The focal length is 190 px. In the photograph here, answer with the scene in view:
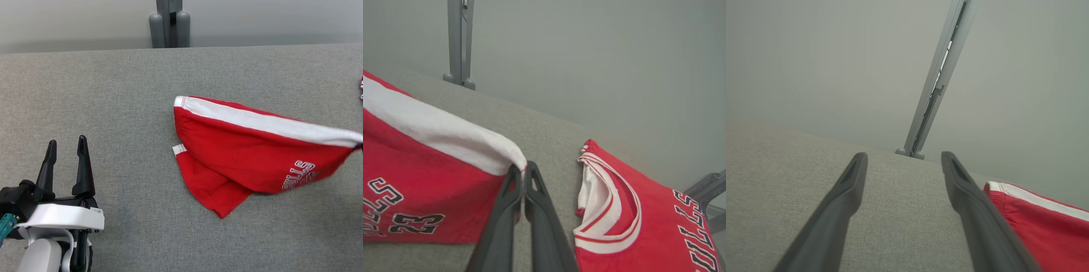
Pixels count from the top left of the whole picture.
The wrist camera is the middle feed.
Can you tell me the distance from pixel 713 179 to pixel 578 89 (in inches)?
23.60

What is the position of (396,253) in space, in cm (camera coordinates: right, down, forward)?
(-12.0, 9.6, 12.9)

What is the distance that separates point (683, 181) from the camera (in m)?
0.788

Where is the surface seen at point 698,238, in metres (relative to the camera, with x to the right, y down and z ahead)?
(0.191, 0.127, 0.238)

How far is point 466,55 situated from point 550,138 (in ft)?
1.544

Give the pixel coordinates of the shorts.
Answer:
[373, 151]

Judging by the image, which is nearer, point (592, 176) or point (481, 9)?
point (592, 176)

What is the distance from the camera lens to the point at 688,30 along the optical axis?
1.649ft

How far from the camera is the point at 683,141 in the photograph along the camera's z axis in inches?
26.87

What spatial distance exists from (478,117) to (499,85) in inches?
15.23

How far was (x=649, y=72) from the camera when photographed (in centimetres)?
57.0

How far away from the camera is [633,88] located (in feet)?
1.972

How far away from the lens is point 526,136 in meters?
0.300

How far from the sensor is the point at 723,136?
2.118ft

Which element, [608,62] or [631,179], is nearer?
[631,179]

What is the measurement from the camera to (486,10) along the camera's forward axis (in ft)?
1.716

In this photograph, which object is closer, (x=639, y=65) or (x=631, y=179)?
(x=631, y=179)

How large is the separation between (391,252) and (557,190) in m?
0.178
